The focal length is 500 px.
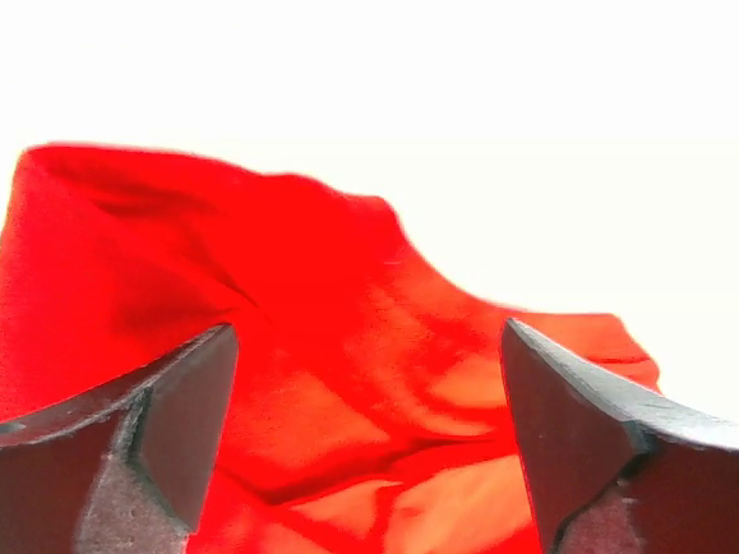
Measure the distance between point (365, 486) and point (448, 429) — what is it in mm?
40

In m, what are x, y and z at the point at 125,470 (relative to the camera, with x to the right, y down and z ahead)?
(-0.041, 0.032, 0.083)

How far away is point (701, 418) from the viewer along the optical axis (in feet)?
0.260

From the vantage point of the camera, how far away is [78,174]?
5.17 inches

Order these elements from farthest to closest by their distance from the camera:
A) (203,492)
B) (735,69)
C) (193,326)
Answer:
1. (735,69)
2. (193,326)
3. (203,492)

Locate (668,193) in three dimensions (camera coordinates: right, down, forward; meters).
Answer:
(0.131, -0.037, 0.216)

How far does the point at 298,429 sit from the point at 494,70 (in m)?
0.142

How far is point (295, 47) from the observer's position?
0.144 metres

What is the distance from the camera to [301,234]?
156mm

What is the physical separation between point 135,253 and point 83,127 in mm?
37

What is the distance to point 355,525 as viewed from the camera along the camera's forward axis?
198mm

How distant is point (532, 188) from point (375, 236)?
0.221ft

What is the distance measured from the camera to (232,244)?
150 millimetres

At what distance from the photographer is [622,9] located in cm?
18.2

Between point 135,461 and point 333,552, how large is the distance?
13.8 centimetres

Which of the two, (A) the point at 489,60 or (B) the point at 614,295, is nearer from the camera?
(A) the point at 489,60

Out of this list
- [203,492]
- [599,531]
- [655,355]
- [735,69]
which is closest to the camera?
[599,531]

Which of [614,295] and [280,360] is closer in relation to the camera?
[280,360]

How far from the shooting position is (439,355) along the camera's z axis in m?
0.188

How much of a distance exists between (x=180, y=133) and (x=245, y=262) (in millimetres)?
41

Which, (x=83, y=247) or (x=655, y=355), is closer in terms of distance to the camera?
(x=83, y=247)

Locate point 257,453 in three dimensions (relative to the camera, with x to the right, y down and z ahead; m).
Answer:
(-0.039, 0.061, 0.172)

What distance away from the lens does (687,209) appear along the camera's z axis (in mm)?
224
